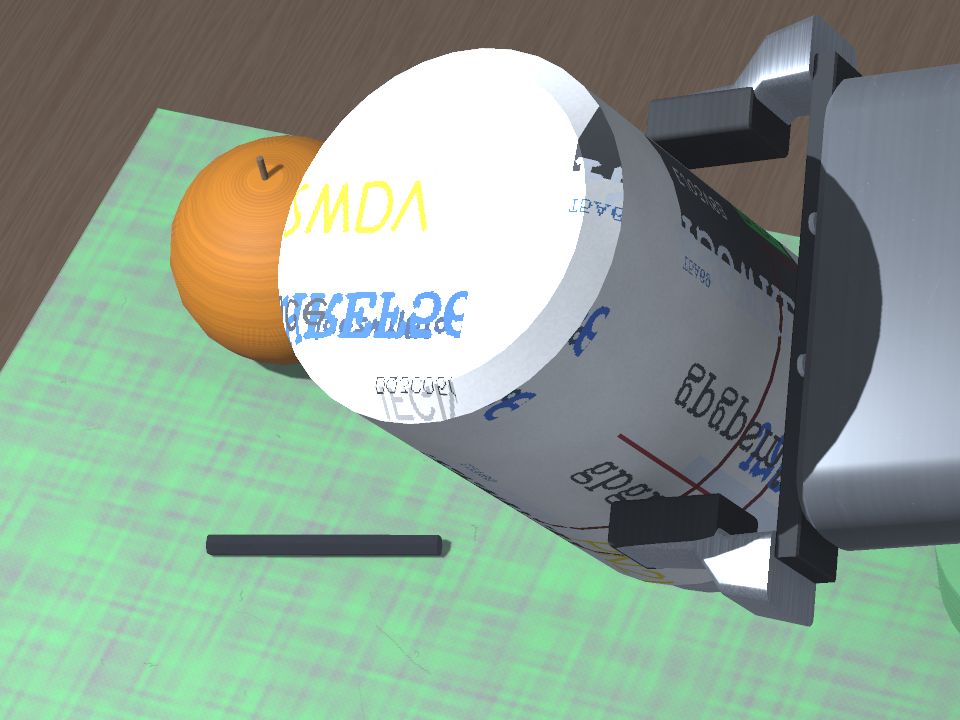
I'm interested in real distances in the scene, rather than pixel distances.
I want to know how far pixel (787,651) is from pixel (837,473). Approximately 45.6 cm.
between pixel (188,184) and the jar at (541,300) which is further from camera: Pixel (188,184).
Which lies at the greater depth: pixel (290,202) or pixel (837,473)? Pixel (290,202).
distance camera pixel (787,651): Approximately 131.7 cm.
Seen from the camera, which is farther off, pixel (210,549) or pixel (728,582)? Pixel (210,549).
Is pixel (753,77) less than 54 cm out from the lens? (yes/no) No.
